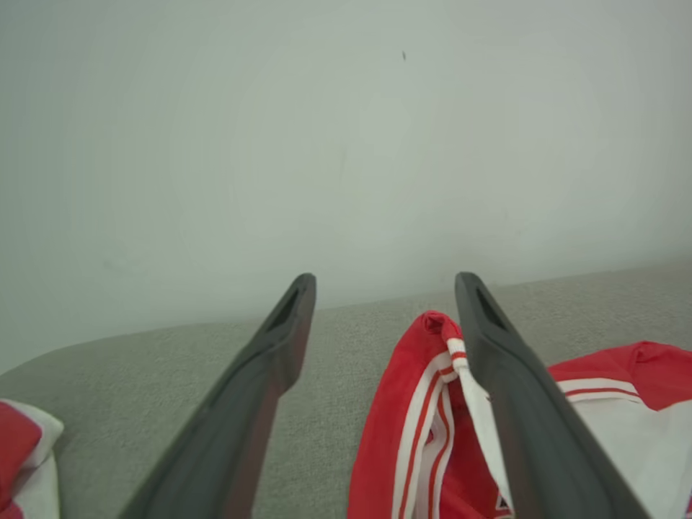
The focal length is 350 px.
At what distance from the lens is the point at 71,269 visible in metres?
0.449

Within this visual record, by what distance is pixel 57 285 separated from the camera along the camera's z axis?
45.5 centimetres

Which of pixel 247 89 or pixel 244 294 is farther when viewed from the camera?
pixel 244 294

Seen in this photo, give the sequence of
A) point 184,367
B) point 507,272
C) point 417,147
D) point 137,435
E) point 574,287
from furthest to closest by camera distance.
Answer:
1. point 507,272
2. point 417,147
3. point 574,287
4. point 184,367
5. point 137,435

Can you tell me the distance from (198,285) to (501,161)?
16.79 inches

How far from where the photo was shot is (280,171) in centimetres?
42.7

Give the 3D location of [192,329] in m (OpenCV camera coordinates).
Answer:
(-0.139, 0.064, 0.333)

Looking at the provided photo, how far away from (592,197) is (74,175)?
2.178 ft

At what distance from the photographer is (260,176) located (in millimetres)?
426

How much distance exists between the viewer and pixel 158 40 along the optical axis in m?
0.364

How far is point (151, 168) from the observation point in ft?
1.351

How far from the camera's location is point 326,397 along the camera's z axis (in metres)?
0.234

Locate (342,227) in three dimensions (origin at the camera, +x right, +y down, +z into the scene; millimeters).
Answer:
(-5, -42, 462)

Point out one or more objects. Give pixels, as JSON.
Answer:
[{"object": "garment", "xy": [417, 433]}]

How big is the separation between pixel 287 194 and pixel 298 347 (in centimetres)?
37.0

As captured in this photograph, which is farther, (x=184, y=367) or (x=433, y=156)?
(x=433, y=156)

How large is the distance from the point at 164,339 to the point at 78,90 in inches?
11.07

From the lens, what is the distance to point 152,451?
0.680 ft
